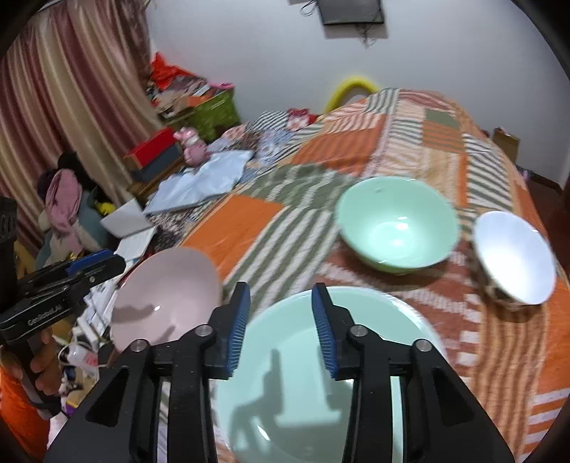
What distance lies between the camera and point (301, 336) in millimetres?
187

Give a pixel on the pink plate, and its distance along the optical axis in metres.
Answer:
[167,296], 0.260 metres

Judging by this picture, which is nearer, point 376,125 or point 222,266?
point 222,266

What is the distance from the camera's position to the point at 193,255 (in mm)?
248

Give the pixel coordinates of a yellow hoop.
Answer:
(350,84)

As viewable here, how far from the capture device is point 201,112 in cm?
129.2

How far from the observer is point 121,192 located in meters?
1.32

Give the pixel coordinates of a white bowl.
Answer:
(515, 256)

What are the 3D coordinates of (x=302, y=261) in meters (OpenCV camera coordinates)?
(0.029, 0.030, 0.262)

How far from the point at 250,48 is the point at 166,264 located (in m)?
1.71

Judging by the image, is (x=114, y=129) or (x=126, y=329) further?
(x=114, y=129)

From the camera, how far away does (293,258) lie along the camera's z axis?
0.27 metres

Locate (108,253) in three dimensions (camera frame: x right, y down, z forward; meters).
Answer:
(-0.182, 0.017, 0.184)

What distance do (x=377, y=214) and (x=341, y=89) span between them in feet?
4.59

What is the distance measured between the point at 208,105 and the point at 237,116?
350 millimetres

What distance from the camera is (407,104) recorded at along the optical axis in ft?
1.56

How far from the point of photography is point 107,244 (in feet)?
2.73

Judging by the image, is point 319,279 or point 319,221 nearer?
point 319,279

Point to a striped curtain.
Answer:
(71, 89)

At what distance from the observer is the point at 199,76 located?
4.847 feet

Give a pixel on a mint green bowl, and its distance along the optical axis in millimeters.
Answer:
[397,224], 262 millimeters

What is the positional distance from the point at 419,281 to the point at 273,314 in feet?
0.51
